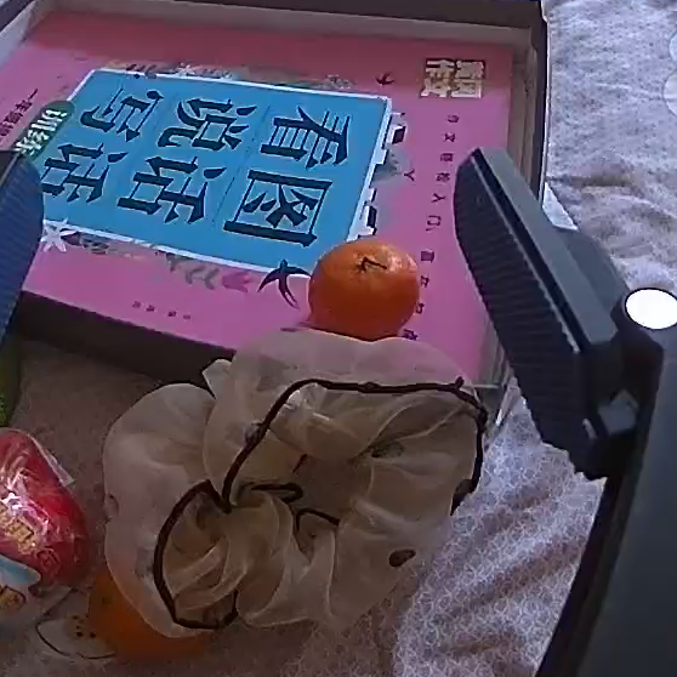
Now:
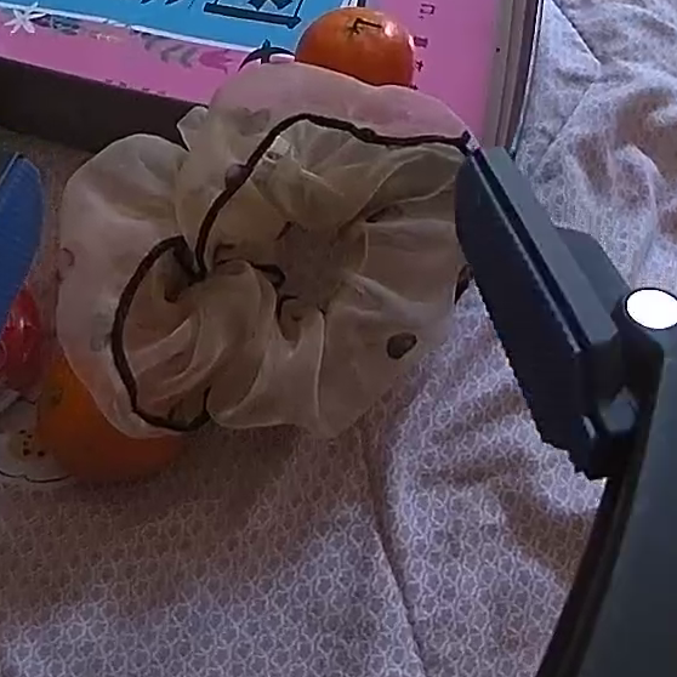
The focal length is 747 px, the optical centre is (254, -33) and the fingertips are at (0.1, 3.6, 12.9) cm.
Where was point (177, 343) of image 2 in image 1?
[208, 565]
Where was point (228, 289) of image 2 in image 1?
[251, 520]
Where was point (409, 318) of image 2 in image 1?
[409, 536]
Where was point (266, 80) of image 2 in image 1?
[281, 343]
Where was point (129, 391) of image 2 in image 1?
[168, 605]
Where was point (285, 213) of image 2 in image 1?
[300, 449]
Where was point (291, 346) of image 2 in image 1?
[307, 561]
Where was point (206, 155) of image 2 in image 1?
[230, 409]
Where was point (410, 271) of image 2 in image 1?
[411, 494]
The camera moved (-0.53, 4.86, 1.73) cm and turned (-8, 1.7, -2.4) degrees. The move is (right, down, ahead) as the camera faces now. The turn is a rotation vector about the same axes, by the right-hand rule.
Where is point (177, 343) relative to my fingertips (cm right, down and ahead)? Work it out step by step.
Match in image 1: (208, 565)
Lens distortion: too large to triangulate
Depth by eye ≈ 14.8 cm
Right of the camera ≈ -1.7 cm
Down from the camera ≈ 8.2 cm
From the fingertips = (right, down, depth) − fingertips = (-1.7, 8.2, 14.8) − (0.1, 3.6, 12.9) = (-1.8, 4.6, 1.9) cm
Is that point where the fingertips would close? no
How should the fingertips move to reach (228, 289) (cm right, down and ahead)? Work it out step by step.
Match in image 1: (251, 520)
Lens distortion: too large to triangulate
Depth by eye ≈ 15.8 cm
Right of the camera ≈ -0.6 cm
Down from the camera ≈ 7.3 cm
From the fingertips = (right, down, depth) − fingertips = (-0.6, 7.3, 15.8) − (0.1, 3.6, 12.9) = (-0.7, 3.7, 2.9) cm
Is that point where the fingertips would close? no
